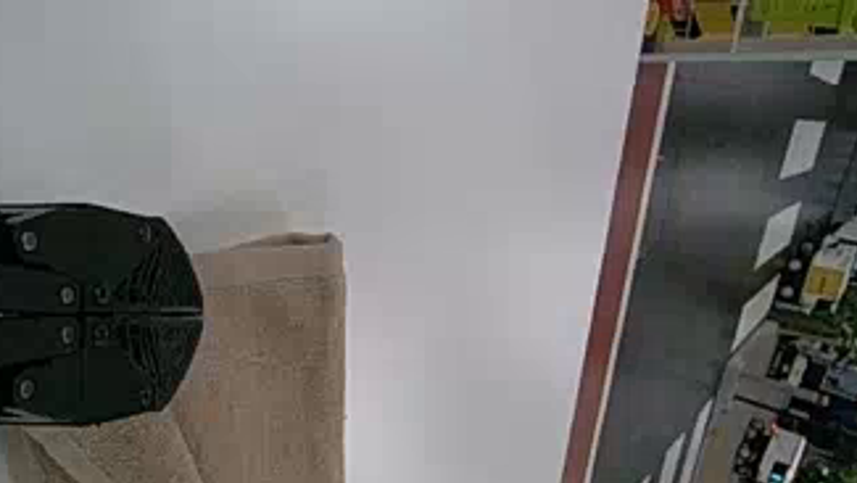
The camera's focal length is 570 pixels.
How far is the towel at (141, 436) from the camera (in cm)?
26.8
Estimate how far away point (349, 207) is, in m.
0.303
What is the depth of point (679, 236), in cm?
357.5
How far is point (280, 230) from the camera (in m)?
0.276
